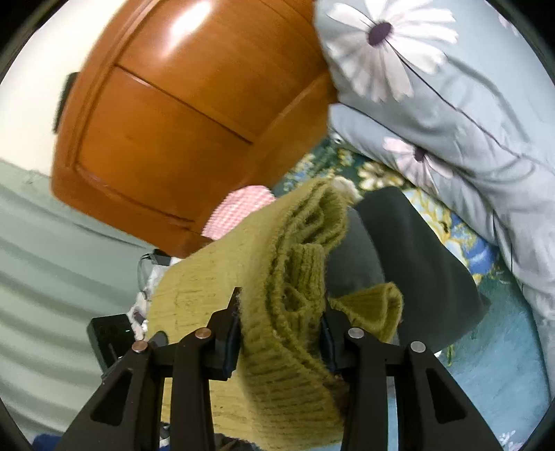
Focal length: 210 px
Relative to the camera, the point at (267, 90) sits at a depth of 36.0cm.
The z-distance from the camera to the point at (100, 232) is 59.3cm.
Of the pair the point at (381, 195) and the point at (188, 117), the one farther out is the point at (188, 117).
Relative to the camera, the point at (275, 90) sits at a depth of 36.3cm.
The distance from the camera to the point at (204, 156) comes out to 42.0cm.
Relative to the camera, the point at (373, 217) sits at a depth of 23.2cm.
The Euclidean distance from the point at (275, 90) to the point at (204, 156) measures 20.9cm.
